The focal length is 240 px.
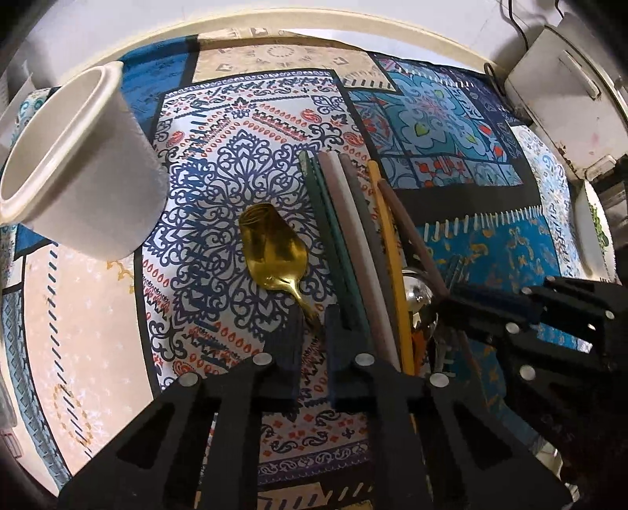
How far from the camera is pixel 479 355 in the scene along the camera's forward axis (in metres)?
0.135

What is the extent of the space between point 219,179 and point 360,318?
0.406 ft

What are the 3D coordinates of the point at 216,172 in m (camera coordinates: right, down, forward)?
(-0.066, -0.054, 0.147)

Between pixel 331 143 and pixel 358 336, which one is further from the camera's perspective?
pixel 331 143

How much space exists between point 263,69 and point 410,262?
8.85 inches

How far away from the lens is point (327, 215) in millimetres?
145

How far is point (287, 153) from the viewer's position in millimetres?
158

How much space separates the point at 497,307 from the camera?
0.096 meters

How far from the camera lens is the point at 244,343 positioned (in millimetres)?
121

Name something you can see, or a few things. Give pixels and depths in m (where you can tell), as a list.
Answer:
- silver spoon (418, 292): 0.141 m
- white utensil cup (82, 165)
- gold spoon (274, 245): 0.126 m
- white appliance (565, 106)

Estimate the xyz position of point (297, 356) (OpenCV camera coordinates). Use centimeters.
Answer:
(-0.6, 3.8, 8.2)

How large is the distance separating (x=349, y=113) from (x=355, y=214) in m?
0.099

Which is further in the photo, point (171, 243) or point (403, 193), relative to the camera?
point (403, 193)

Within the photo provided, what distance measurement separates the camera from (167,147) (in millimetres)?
148

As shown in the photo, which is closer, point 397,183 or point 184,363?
point 184,363

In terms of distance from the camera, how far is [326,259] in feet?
0.459

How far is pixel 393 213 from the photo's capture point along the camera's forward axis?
14.8 centimetres

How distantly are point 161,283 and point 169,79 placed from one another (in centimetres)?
21.8
